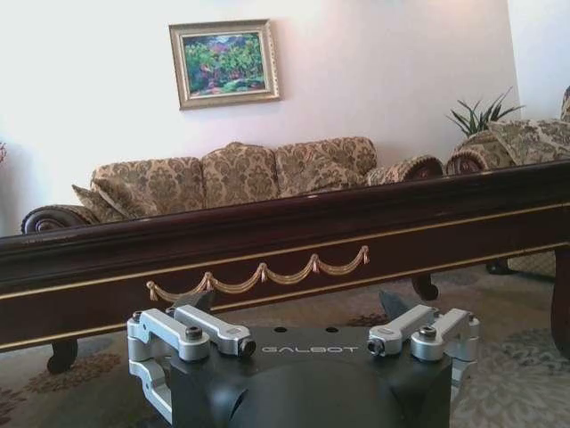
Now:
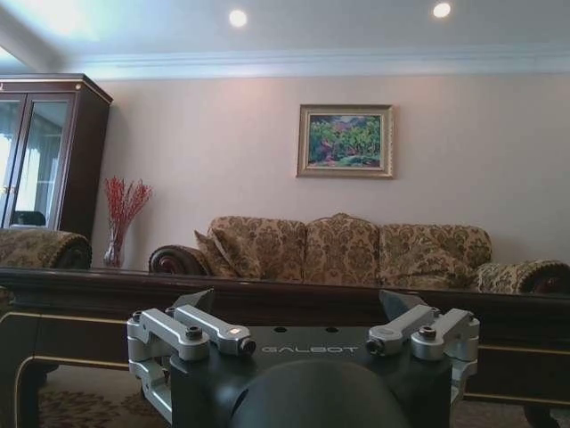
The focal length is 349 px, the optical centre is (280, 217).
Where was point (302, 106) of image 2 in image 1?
[171, 27]
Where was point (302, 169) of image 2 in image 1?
[184, 101]
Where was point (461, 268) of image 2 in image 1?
[353, 177]
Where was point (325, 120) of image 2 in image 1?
[200, 42]
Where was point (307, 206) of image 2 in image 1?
[198, 140]
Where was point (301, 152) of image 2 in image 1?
[180, 82]
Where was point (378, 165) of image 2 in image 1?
[263, 87]
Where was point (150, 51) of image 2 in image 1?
out of view
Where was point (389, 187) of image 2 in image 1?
[278, 109]
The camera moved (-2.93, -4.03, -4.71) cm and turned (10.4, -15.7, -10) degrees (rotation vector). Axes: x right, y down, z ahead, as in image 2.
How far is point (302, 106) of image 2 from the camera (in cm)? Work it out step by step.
In image 1: (171, 27)
Lens distortion: small
With the camera's turn undone = (171, 27) rotated by (-10.4, 15.7, 10) degrees = (299, 101)
Disparity in y = 101 − 106 = -5 px, too small to triangulate
Depth by eye ≈ 289.5 cm
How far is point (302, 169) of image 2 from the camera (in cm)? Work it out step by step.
In image 1: (184, 101)
Lens distortion: small
With the camera's turn undone = (184, 101) rotated by (-10.4, 15.7, 10) degrees = (298, 165)
Disparity in x = 298 − 302 = -4 px, too small to triangulate
Depth by eye ≈ 281.4 cm
